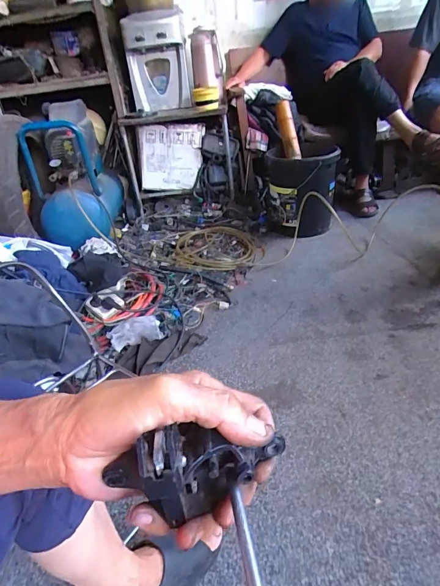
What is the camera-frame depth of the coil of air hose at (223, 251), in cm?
156.1
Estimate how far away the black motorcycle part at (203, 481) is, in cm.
19.0
